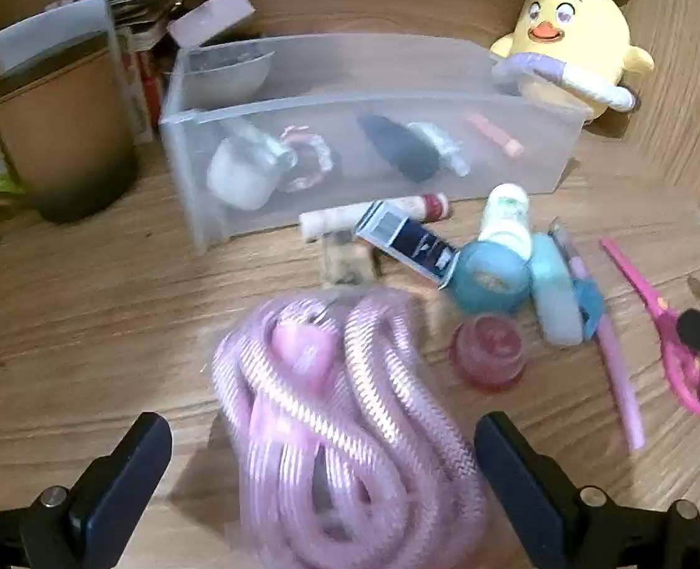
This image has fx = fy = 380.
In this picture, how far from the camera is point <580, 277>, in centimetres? Close to 18.3 centimetres.
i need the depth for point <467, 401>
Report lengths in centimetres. Depth: 14.2 centimetres.
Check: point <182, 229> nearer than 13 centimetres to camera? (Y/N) N
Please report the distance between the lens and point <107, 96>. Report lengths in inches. 7.2 inches.
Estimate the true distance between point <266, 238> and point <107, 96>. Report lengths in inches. Approximately 5.6 inches.
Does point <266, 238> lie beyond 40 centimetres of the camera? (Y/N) N
